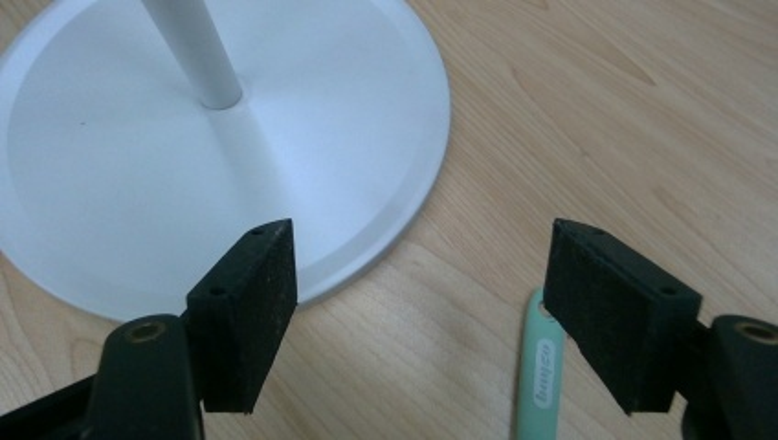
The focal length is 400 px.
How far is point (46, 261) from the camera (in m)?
0.152
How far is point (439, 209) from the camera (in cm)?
17.8
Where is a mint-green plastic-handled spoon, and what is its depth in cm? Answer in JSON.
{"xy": [544, 334], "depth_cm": 15.2}
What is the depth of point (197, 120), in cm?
17.7
